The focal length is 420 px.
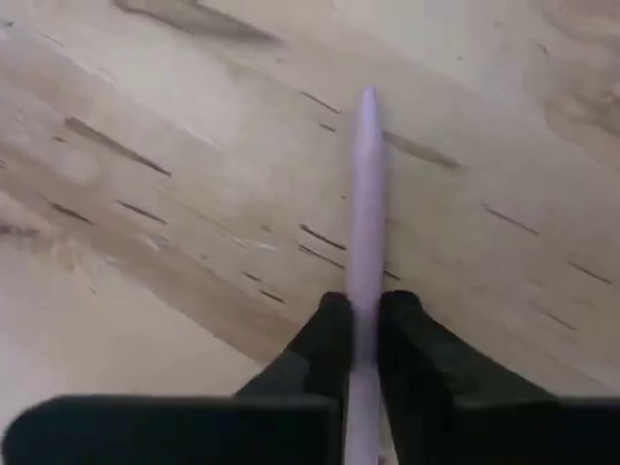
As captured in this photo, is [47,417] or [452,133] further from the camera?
[452,133]

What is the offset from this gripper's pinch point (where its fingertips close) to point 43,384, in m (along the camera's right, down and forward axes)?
(-0.083, 0.020, 0.001)

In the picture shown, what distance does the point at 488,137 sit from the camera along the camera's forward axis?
0.092m

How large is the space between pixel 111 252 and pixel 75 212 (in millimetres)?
14

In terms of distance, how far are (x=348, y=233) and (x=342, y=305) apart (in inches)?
0.64

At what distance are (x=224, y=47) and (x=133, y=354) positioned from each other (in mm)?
78

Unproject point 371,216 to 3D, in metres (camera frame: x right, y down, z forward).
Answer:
(0.014, -0.003, 0.092)

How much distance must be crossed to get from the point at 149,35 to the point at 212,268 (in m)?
0.058

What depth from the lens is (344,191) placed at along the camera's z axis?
0.095 m

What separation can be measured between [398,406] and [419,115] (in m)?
0.062

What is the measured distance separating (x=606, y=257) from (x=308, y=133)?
72mm

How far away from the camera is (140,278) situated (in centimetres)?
10.4

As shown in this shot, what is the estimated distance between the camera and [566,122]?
90mm

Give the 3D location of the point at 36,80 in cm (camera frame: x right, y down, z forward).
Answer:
(-6.8, -3.8, 10.6)

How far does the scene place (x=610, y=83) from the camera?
0.088 m

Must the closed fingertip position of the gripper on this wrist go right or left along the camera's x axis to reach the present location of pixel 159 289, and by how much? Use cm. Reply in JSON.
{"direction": "left", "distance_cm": 5.0}

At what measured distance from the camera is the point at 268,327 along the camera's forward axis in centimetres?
9.8

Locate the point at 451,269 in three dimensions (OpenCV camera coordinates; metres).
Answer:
(0.032, 0.008, 0.094)

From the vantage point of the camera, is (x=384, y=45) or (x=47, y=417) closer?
(x=47, y=417)

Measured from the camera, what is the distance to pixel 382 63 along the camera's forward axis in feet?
0.310

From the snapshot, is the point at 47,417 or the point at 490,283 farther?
the point at 490,283

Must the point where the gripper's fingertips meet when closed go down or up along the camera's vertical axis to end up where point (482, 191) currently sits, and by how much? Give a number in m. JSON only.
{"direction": "up", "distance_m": 0.028}

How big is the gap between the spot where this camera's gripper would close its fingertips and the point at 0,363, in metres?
0.096

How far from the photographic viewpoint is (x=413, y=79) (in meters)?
0.094

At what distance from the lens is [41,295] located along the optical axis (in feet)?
0.355
